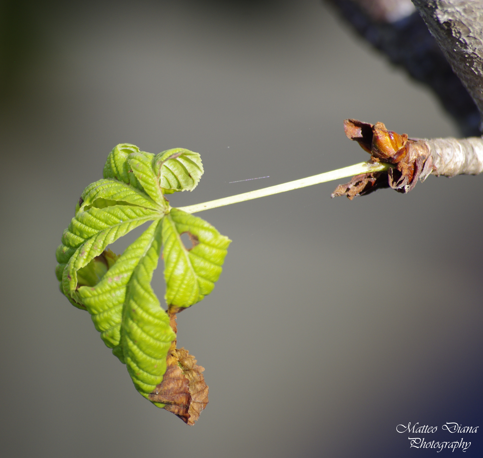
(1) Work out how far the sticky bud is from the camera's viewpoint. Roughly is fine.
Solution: 15 cm
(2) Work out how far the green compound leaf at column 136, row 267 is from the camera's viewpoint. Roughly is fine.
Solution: 14 cm
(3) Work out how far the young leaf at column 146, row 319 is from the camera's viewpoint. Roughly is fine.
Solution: 13 cm
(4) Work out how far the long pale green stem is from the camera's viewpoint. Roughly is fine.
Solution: 14 cm
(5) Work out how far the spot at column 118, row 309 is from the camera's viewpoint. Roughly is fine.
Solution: 14 cm
